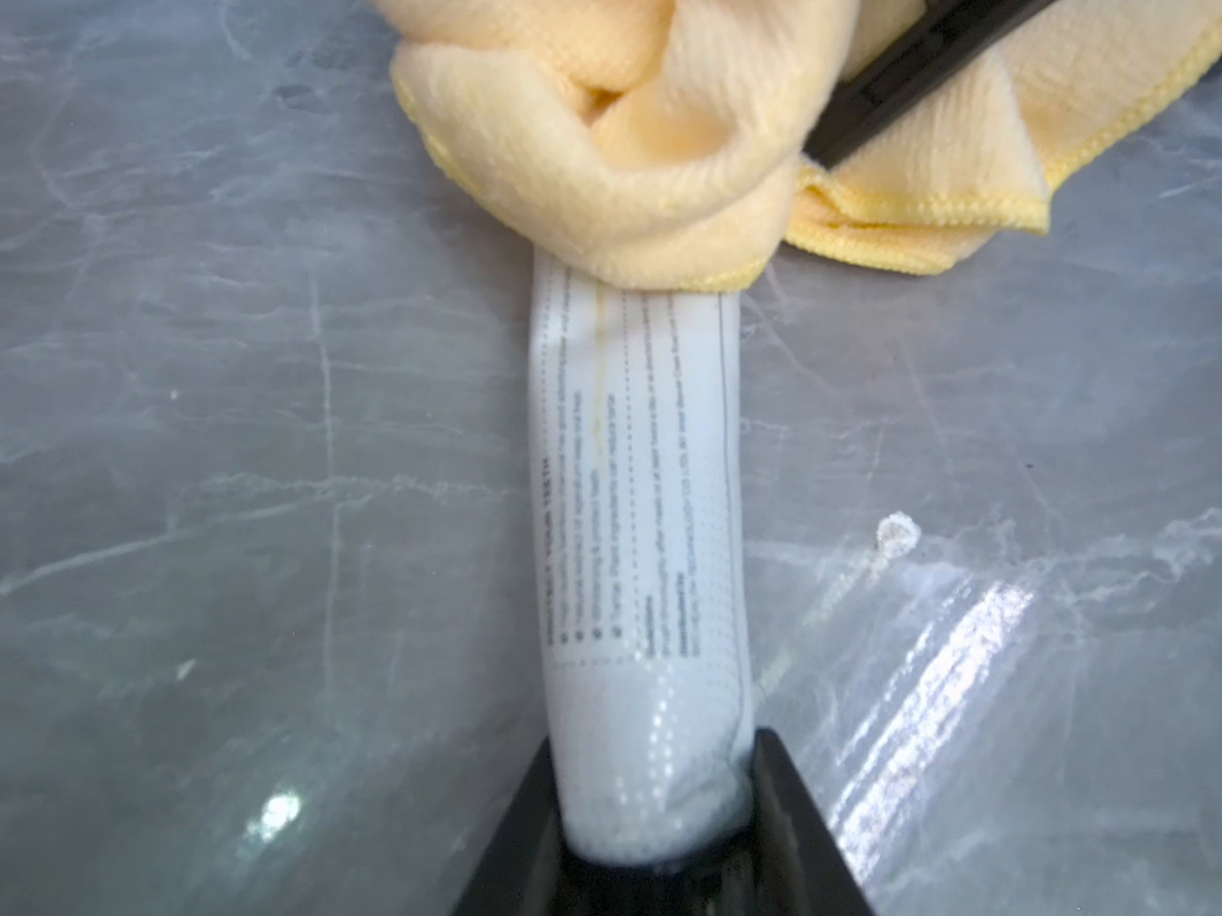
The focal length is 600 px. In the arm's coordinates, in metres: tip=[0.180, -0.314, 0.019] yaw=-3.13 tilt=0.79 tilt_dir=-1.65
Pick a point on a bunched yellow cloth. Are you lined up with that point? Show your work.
Bunched yellow cloth: at (659, 89)
Going straight down, the gripper lands at: (663, 762)
Error right in the image ≈ -0.005 m
Error up in the image ≈ 0.087 m
Image right, in the arm's axes = (cos(yaw), sin(yaw)) = (cos(-3.13), sin(-3.13)) = (-1.000, -0.012)
Image up, in the arm's axes = (-sin(yaw), cos(yaw)) = (0.012, -1.000)
Move = error right · image right + error up · image up = -0.005 · (-1.000, -0.012) + 0.087 · (0.012, -1.000) = (0.006, -0.087) m
Target = tip + move = (0.180, -0.314) + (0.006, -0.087) = (0.186, -0.401) m
Distance to move = √(0.006² + (-0.087)²) = 0.087 m
Lined up (within 0.02 m)? 0.087 ≥ 0.02, so no
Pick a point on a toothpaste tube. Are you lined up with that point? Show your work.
Toothpaste tube: at (639, 503)
Going straight down, the gripper lands at: (663, 762)
Error right in the image ≈ -0.006 m
Error up in the image ≈ 0.036 m
Image right, in the arm's axes = (cos(yaw), sin(yaw)) = (cos(-3.13), sin(-3.13)) = (-1.000, -0.012)
Image up, in the arm's axes = (-sin(yaw), cos(yaw)) = (0.012, -1.000)
Move = error right · image right + error up · image up = -0.006 · (-1.000, -0.012) + 0.036 · (0.012, -1.000) = (0.006, -0.036) m
Target = tip + move = (0.180, -0.314) + (0.006, -0.036) = (0.186, -0.350) m
Distance to move = √(0.006² + (-0.036)²) = 0.036 m
Lined up (within 0.02 m)? 0.036 ≥ 0.02, so no
